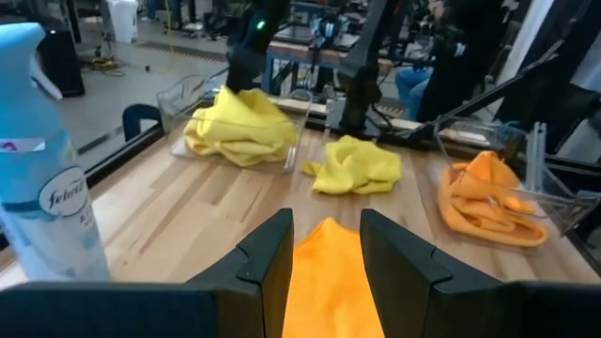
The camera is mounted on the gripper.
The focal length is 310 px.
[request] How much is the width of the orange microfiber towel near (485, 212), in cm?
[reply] 9.7 cm.
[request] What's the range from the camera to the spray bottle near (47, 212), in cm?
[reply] 22.5 cm.
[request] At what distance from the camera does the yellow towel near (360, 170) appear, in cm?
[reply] 51.2 cm.
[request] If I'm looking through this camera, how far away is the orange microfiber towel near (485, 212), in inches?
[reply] 17.5 in.
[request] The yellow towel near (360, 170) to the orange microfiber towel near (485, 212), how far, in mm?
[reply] 195 mm.
